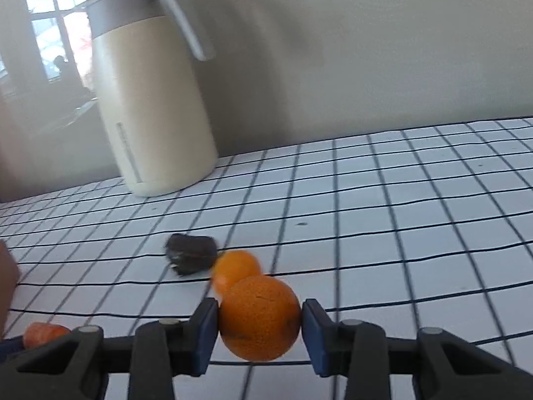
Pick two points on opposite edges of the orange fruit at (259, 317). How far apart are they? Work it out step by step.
Actual size: about 3.3 cm
Opposite edges: (259, 275), (259, 361)
Size in the image = 361 - 275 = 86 px
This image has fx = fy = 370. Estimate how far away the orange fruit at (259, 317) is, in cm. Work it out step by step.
Depth = focal length * actual size / size in the image = 370 * 3.3 / 86 = 14.2 cm
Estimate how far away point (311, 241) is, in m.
0.290
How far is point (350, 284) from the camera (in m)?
0.236
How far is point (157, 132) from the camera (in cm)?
41.6
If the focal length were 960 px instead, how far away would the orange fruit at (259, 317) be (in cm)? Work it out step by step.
Depth = focal length * actual size / size in the image = 960 * 3.3 / 86 = 36.8 cm
